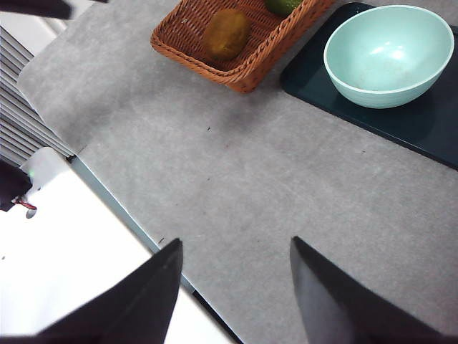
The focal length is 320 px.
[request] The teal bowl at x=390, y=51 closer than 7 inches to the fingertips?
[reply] no
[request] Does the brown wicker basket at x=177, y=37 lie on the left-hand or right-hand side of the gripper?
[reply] left
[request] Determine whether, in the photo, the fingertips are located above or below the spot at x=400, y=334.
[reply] above
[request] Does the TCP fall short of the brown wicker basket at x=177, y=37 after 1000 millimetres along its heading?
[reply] no
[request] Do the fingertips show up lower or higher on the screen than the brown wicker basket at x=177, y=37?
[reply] lower
